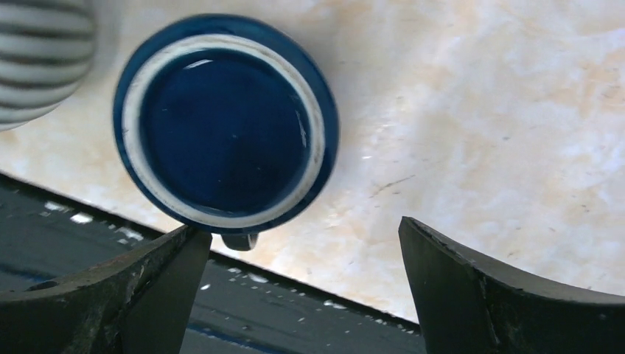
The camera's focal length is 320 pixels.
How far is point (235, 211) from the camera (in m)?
0.118
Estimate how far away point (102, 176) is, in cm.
20.2
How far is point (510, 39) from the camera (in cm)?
18.5
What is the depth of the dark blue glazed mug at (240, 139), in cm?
10.7
